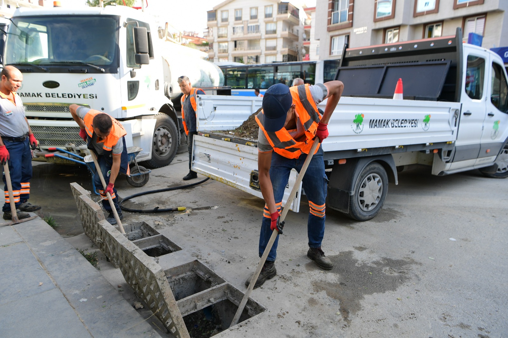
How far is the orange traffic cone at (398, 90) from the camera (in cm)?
541.0
